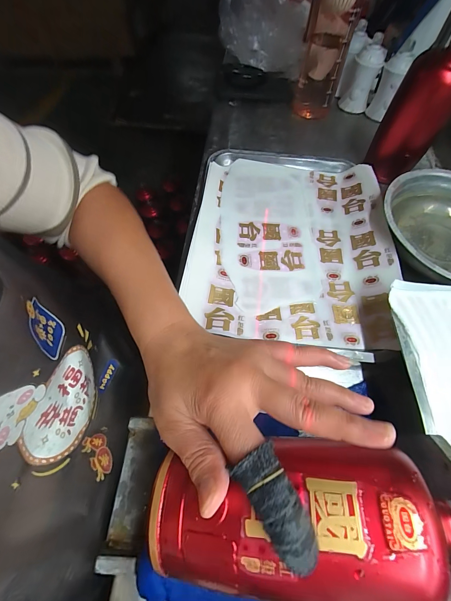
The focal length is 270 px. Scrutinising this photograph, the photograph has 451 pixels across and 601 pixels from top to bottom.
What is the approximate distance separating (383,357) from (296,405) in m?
0.183

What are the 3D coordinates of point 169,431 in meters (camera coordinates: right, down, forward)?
(-0.034, 0.082, 0.177)

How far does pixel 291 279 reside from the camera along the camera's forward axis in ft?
1.167

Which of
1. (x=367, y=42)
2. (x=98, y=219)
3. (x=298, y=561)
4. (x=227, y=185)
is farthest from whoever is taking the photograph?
(x=367, y=42)

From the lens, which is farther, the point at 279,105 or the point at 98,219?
the point at 279,105

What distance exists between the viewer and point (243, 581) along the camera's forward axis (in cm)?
15.5

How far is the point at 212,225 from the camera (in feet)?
1.245

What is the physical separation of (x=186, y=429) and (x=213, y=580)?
0.278ft

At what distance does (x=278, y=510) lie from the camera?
0.137 meters

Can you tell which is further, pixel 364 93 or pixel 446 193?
pixel 364 93

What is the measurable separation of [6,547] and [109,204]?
0.266 metres

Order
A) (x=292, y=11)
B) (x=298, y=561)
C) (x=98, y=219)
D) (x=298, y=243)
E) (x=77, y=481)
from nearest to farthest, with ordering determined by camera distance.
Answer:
(x=298, y=561)
(x=77, y=481)
(x=98, y=219)
(x=298, y=243)
(x=292, y=11)

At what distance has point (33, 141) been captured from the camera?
0.835ft

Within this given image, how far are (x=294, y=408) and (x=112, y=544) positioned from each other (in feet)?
0.629

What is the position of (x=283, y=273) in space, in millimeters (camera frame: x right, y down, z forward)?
(80, -38, 358)

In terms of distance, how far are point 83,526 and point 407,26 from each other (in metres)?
1.025

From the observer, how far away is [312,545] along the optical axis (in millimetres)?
136

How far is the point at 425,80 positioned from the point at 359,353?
0.386m

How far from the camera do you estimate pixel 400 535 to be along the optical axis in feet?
0.437

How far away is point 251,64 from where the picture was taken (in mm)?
635

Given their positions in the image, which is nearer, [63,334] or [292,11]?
[63,334]

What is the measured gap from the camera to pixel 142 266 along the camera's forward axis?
26.0cm

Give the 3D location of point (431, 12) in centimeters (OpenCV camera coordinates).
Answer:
(45.1, -62.8, 53.6)
